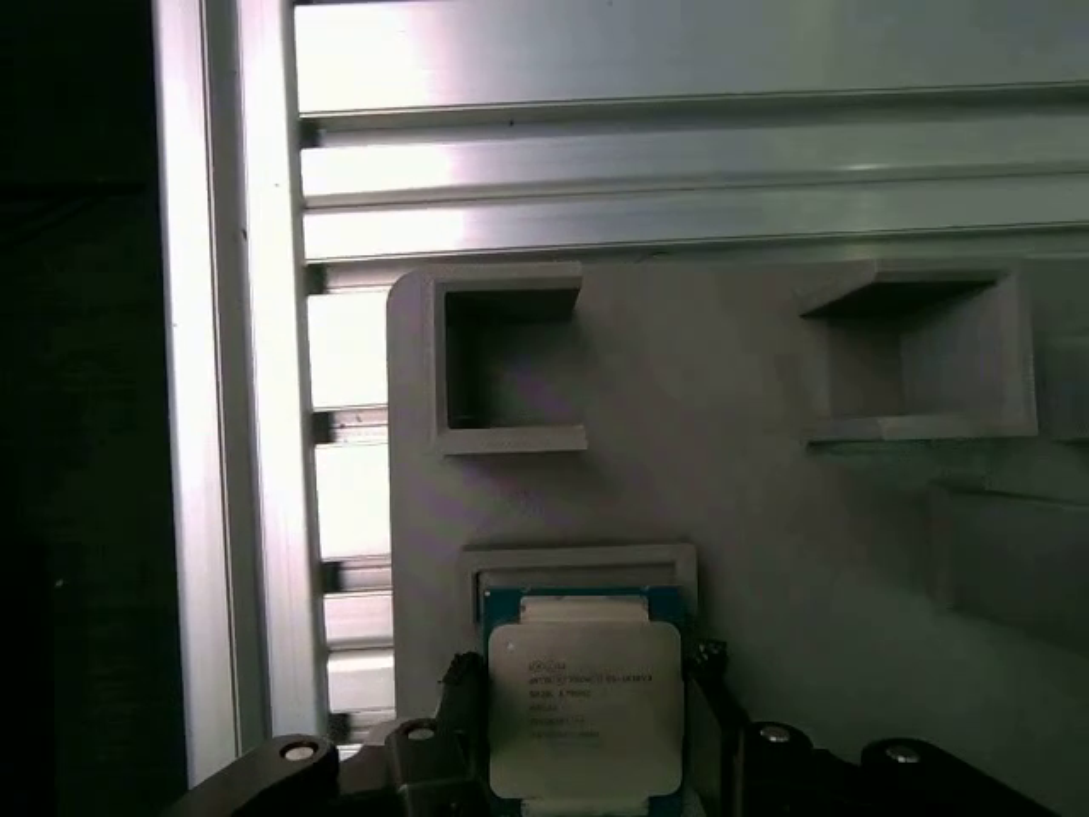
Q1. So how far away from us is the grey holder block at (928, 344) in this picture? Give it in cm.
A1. In camera coordinates, the grey holder block at (928, 344) has a depth of 16.6 centimeters.

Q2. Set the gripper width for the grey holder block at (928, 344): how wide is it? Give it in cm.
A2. The breadth of the grey holder block at (928, 344) is about 4.7 centimeters.

